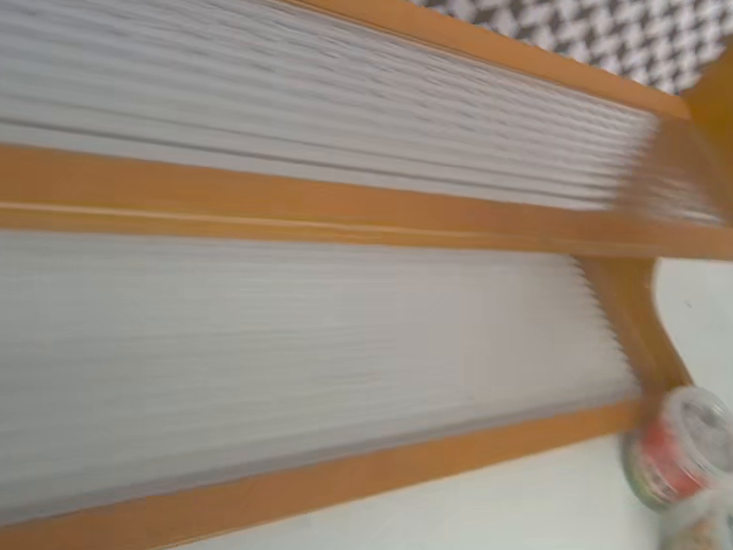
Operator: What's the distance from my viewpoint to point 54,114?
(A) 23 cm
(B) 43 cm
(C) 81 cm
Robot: A
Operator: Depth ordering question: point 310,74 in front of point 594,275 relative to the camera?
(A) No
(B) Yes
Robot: B
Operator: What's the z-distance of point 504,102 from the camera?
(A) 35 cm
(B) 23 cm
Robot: A
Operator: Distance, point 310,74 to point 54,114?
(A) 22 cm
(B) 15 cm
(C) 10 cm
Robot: C
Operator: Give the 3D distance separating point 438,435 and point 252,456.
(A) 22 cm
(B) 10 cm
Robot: B
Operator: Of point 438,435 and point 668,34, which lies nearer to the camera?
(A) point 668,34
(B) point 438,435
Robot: B
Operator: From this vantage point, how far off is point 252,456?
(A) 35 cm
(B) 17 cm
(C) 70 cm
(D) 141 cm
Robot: A
